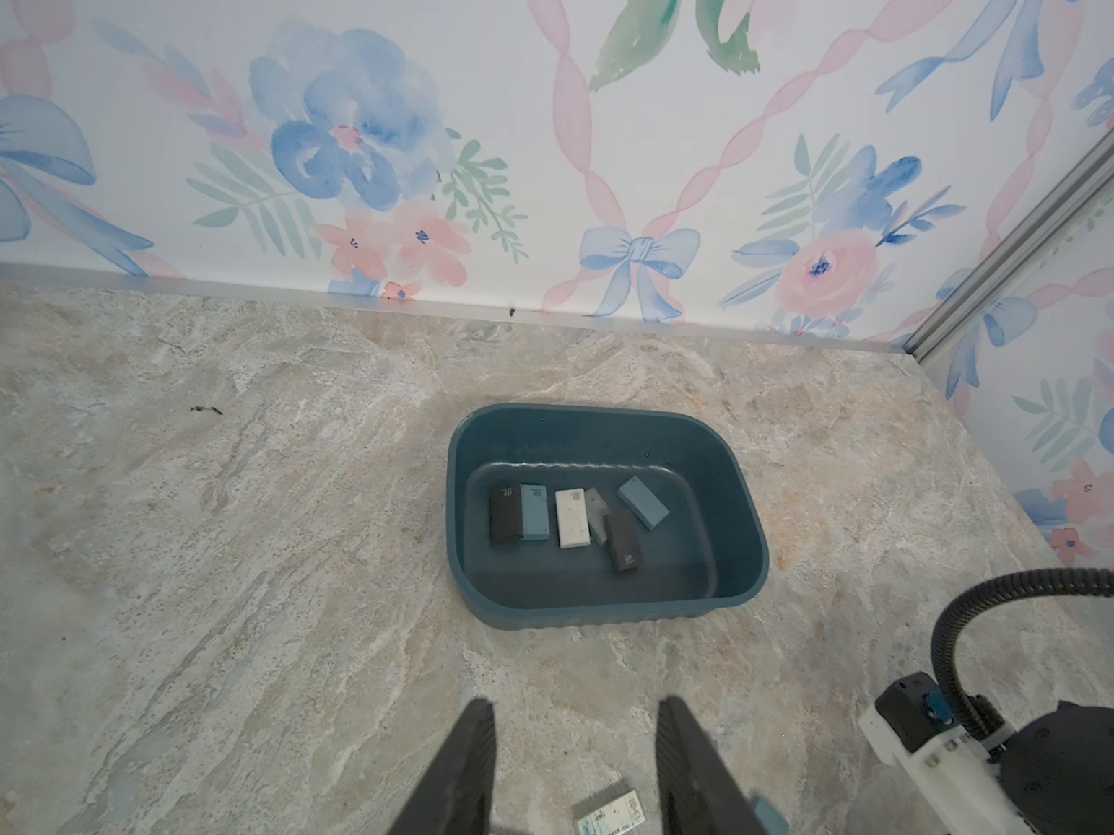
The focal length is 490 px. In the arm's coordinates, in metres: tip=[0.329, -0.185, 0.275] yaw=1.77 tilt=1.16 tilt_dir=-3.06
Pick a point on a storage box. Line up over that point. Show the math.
Storage box: pixel (608, 610)
Spot straight below the gripper: (467, 813)
Error right in the image ≈ 0.071 m
Error up in the image ≈ 0.097 m
Image right, in the arm's axes = (cos(yaw), sin(yaw)) = (cos(1.77), sin(1.77)) = (-0.198, 0.980)
Image up, in the arm's axes = (-sin(yaw), cos(yaw)) = (-0.980, -0.198)
Move = error right · image right + error up · image up = 0.071 · (-0.198, 0.980) + 0.097 · (-0.980, -0.198) = (-0.109, 0.050) m
Goal = tip + move = (0.329, -0.185) + (-0.109, 0.050) = (0.220, -0.135) m
Length of the move = √((-0.109)² + 0.050²) = 0.120 m
Already lined up (within 0.02 m)? 0.120 ≥ 0.02, so no
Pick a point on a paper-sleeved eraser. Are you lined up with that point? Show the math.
Paper-sleeved eraser: pixel (608, 821)
Spot straight below the gripper: (467, 813)
Error right in the image ≈ 0.085 m
Error up in the image ≈ -0.004 m
Image right, in the arm's axes = (cos(yaw), sin(yaw)) = (cos(1.77), sin(1.77)) = (-0.198, 0.980)
Image up, in the arm's axes = (-sin(yaw), cos(yaw)) = (-0.980, -0.198)
Move = error right · image right + error up · image up = 0.085 · (-0.198, 0.980) + (-0.004) · (-0.980, -0.198) = (-0.013, 0.084) m
Goal = tip + move = (0.329, -0.185) + (-0.013, 0.084) = (0.316, -0.101) m
Length of the move = √((-0.013)² + 0.084²) = 0.085 m
Lined up (within 0.02 m)? 0.085 ≥ 0.02, so no
